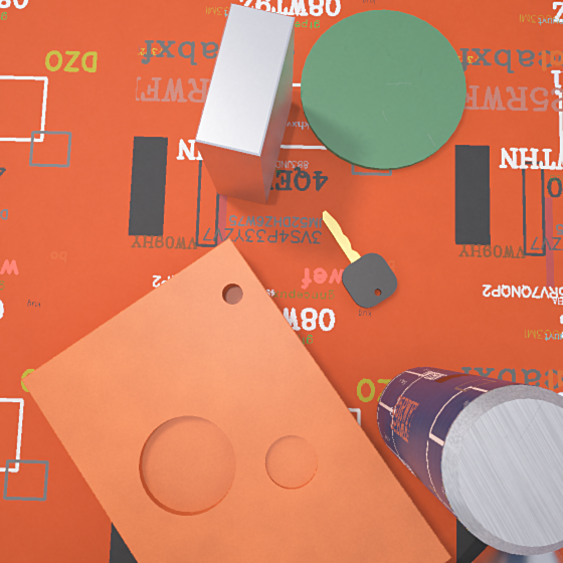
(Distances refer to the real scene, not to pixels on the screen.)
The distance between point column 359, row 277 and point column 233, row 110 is 12 cm.
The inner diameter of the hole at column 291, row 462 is 3 cm.
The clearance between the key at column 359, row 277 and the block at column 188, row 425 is 4 cm.
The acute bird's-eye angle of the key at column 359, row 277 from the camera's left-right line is 57 deg.
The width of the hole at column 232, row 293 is 1 cm.
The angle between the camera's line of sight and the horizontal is 84 deg.
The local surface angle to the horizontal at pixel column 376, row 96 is 0 deg.
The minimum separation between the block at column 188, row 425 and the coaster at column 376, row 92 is 8 cm.
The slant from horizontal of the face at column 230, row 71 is 0 deg.
